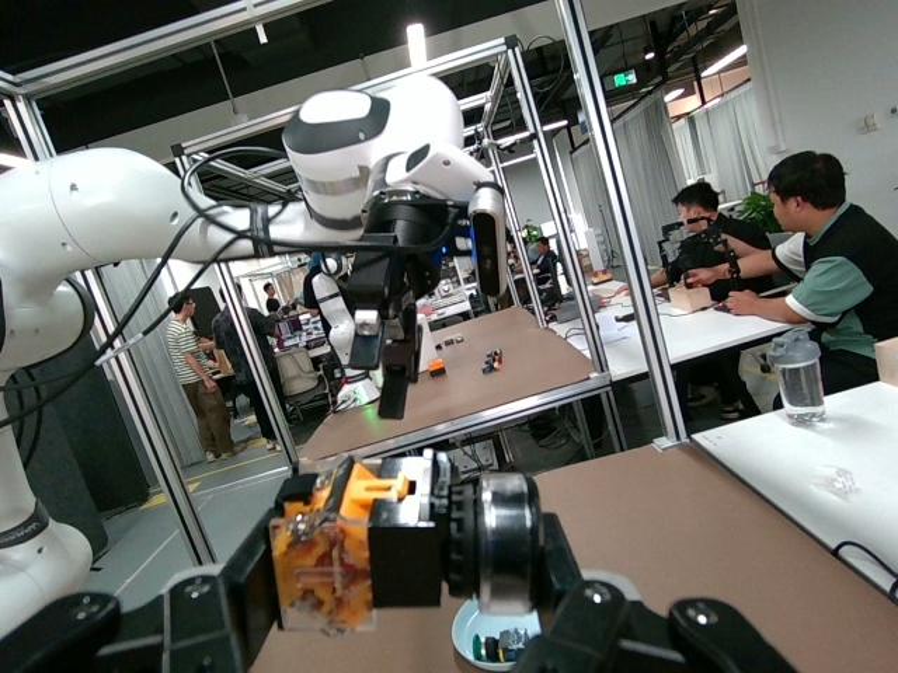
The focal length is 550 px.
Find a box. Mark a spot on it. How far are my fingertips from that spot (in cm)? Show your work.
Where the fingertips would meet: at (416, 536), depth ≈ 16.4 cm
Box: at (691, 300), depth ≈ 254.4 cm
Ahead = object depth − fingertip depth = 254.4 − 16.4 = 238.0 cm
Right of the fingertips ≈ 113.2 cm
Down from the fingertips ≈ -23.9 cm
Straight-line distance = √(ahead² + right² + down²) = √(238.0² + 113.2² + (-23.9)²) = 264.6 cm
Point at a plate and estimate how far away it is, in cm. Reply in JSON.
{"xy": [469, 624], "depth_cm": 83.6}
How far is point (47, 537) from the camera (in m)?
0.61
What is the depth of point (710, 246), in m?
2.54
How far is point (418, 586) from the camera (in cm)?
12.8
